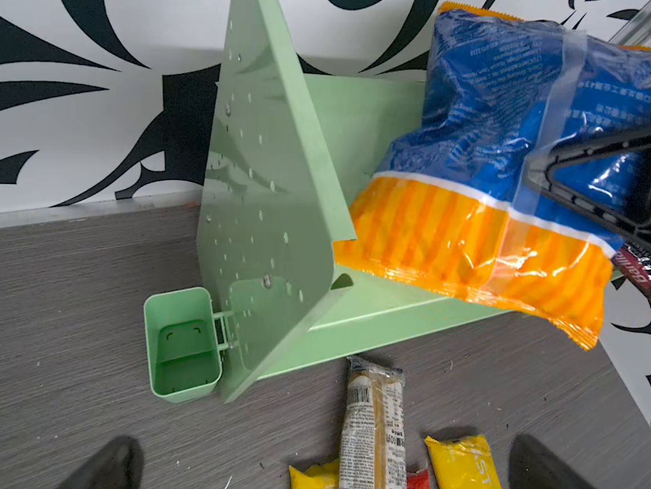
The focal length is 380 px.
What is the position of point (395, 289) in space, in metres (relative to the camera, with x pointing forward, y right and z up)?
(0.257, 0.047, -0.028)

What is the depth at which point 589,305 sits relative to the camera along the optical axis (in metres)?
0.222

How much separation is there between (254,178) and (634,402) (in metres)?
0.770

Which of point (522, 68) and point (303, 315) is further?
point (522, 68)

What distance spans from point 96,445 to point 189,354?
0.118 meters

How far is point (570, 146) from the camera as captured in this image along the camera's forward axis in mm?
213

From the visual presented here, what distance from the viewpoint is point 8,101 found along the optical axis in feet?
1.189

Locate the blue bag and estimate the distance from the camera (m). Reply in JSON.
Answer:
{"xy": [498, 152], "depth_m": 0.218}

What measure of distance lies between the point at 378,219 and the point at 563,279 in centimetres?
10.9

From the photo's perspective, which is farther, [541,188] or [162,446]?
[162,446]

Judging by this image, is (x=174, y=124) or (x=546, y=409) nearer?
(x=174, y=124)

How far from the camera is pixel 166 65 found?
396 millimetres

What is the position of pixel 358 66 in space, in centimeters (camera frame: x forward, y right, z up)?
(49.9, 4.3, 21.8)

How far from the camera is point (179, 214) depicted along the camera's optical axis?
526mm

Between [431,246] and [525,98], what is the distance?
99 mm

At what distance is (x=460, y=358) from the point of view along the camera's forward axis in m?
0.582

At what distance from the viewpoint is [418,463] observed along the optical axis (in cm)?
49.2

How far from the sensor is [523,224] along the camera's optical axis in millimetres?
218
